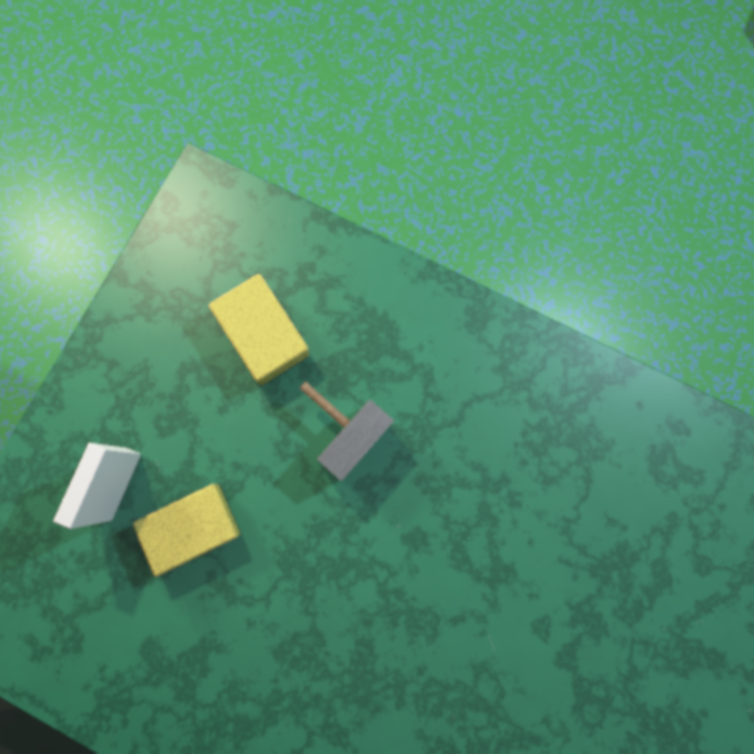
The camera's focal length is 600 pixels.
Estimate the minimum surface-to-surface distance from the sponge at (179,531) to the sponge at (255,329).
roughly 11 centimetres

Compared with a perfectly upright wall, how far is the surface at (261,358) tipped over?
roughly 90 degrees

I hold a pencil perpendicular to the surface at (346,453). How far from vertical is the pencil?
roughly 0 degrees

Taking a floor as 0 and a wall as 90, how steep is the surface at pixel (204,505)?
roughly 0 degrees

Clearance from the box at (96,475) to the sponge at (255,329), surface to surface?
roughly 14 centimetres

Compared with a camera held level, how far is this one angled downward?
roughly 80 degrees

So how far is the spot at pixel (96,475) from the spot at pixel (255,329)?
roughly 20 centimetres

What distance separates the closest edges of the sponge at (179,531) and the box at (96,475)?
roughly 3 centimetres

